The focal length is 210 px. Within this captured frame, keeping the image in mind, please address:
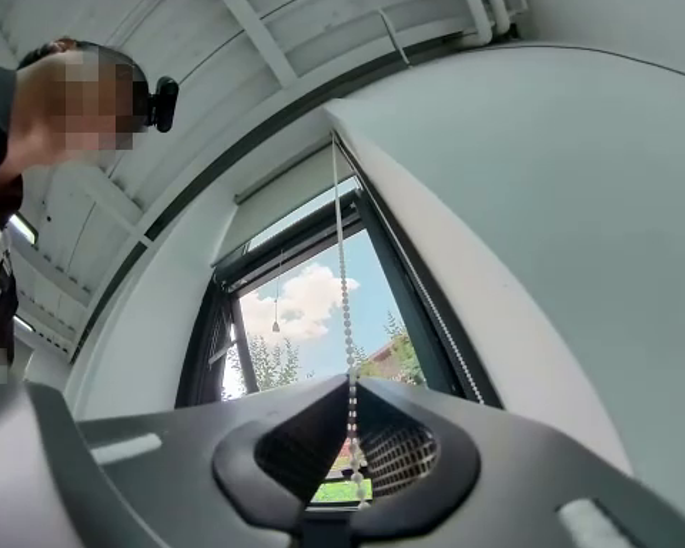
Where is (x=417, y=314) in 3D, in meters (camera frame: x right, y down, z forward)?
(0.131, 0.072, 0.361)

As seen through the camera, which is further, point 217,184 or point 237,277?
point 217,184

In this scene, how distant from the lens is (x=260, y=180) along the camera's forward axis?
3.943 ft

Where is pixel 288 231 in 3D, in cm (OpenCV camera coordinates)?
(-18.9, -14.8, 74.6)

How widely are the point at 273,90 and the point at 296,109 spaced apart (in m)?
0.235

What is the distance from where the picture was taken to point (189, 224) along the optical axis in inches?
33.55

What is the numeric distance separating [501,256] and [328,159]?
1.032 m

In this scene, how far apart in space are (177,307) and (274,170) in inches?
35.47

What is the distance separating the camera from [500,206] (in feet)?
0.346

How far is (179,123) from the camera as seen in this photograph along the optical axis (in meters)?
1.101

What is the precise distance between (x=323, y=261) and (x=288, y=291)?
16.9 centimetres

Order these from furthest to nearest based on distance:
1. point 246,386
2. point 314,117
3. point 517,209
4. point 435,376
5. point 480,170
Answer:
1. point 314,117
2. point 246,386
3. point 435,376
4. point 480,170
5. point 517,209

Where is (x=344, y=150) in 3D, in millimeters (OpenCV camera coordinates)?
(4, -579, 933)

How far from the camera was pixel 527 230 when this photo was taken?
3.48 inches

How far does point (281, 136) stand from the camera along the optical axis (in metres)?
1.096

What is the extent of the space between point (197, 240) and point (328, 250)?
23.95 inches

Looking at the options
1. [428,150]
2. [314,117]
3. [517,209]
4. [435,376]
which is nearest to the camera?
[517,209]

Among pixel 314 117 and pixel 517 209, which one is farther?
pixel 314 117

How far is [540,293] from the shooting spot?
0.070 m

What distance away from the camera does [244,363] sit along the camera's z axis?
736mm

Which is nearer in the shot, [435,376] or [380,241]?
[435,376]

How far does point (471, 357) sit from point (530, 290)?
22.8 centimetres

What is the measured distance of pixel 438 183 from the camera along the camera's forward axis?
0.142 metres
